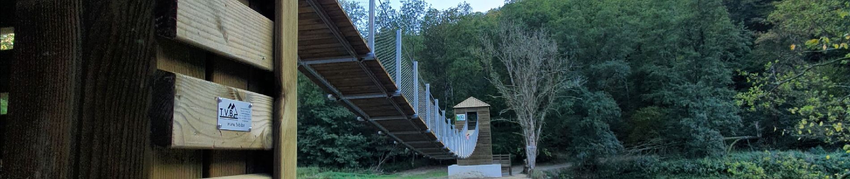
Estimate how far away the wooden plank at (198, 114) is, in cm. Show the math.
Endpoints: (151, 108), (272, 113)
True span ≈ 17.1 cm
Span in pixels = √((272 - 151)² + (113 - 108)²) = 121 px
Focal length ≈ 500 px
Depth = focal length × true span / span in pixels = 500 × 17.1 / 121 = 70.7 cm
